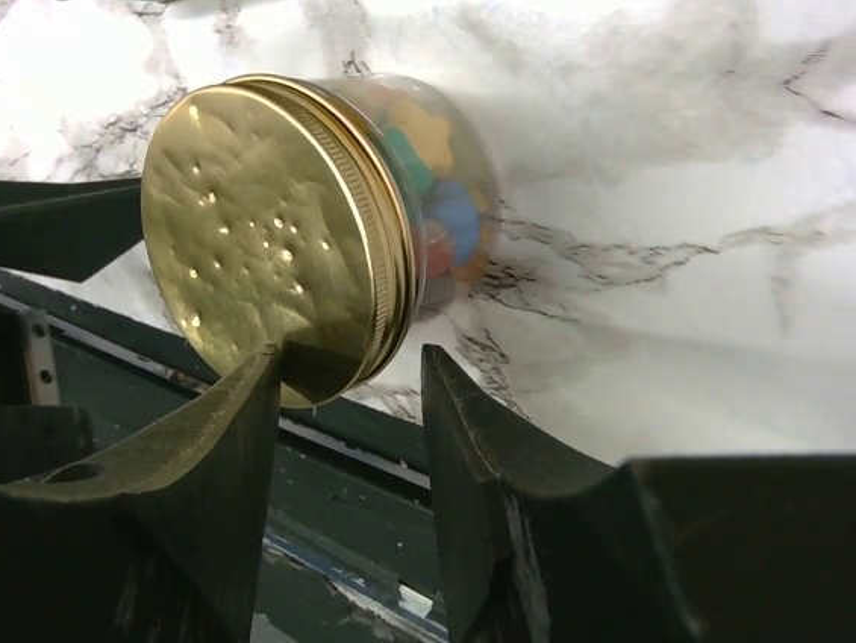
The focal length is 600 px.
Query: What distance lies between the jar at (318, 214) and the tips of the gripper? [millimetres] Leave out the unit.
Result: 41
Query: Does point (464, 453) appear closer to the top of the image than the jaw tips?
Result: No.
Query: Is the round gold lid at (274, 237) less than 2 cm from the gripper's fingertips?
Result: No.
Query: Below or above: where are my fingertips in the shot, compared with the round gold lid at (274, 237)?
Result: Below.
